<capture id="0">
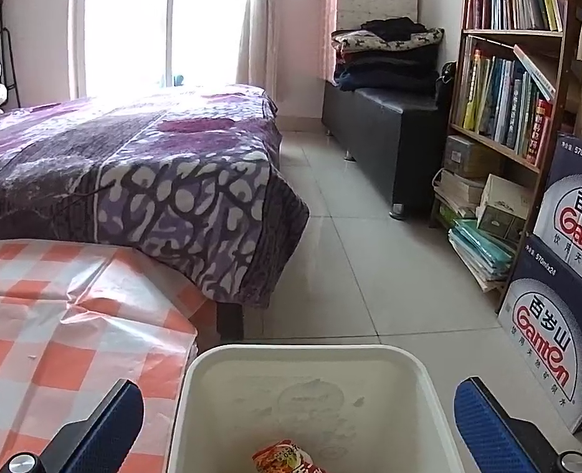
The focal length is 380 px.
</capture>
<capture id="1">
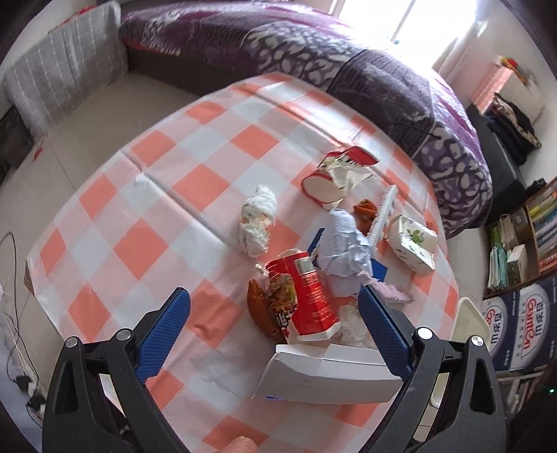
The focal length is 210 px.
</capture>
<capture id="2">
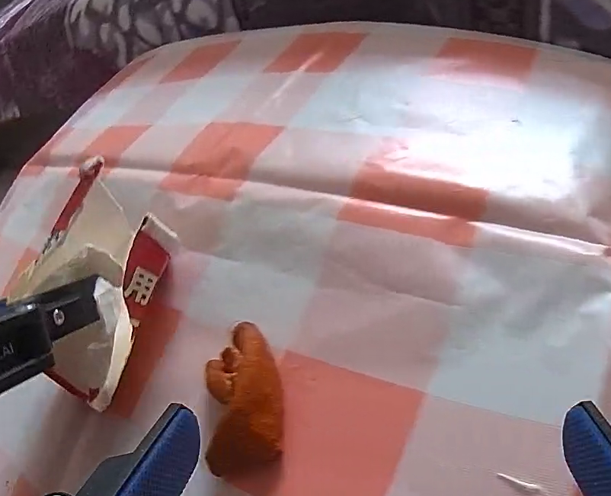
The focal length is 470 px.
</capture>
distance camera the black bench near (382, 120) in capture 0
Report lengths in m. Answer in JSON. {"result_m": 1.292}
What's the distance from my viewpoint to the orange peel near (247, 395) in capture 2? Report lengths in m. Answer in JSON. {"result_m": 0.148}
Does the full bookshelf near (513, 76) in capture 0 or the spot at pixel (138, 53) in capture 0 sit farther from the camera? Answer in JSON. {"result": "spot at pixel (138, 53) in capture 0"}
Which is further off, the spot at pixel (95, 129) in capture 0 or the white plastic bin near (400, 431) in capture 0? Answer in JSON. {"result": "spot at pixel (95, 129) in capture 0"}
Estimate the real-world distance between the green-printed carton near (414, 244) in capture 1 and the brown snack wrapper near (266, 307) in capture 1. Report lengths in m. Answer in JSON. {"result_m": 0.227}
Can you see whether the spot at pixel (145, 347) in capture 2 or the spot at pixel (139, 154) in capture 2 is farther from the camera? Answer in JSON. {"result": "spot at pixel (139, 154) in capture 2"}
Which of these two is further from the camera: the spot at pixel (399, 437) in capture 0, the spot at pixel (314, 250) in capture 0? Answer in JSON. {"result": "spot at pixel (314, 250) in capture 0"}
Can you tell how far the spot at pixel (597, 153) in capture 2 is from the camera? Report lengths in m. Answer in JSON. {"result_m": 0.180}
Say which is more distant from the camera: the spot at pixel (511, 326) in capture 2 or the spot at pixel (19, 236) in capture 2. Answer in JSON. {"result": "spot at pixel (19, 236) in capture 2"}
